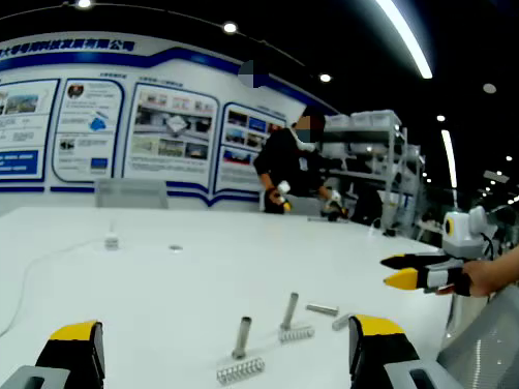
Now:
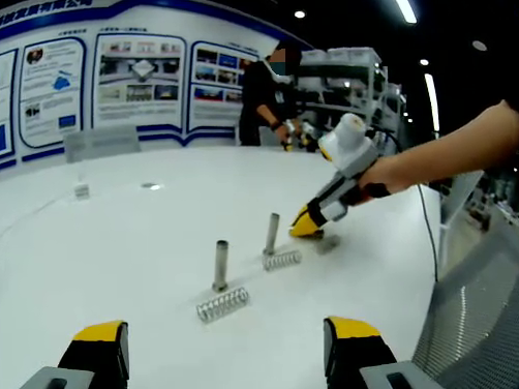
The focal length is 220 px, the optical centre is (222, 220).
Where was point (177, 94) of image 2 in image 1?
[207, 154]
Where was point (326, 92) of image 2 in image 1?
[348, 159]
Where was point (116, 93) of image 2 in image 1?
[148, 145]
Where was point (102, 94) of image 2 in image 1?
[135, 144]
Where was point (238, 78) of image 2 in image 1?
[265, 142]
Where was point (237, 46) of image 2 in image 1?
[266, 109]
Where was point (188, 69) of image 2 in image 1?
[219, 130]
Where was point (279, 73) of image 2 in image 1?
[304, 141]
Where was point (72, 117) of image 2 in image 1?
[105, 160]
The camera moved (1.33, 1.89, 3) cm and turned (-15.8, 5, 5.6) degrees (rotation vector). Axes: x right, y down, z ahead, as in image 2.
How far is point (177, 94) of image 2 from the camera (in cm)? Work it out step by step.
In image 1: (207, 154)
Lens distortion: too large to triangulate
Depth ≈ 200.1 cm
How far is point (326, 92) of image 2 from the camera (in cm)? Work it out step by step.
In image 1: (348, 159)
Lens distortion: too large to triangulate
Depth ≈ 192.8 cm
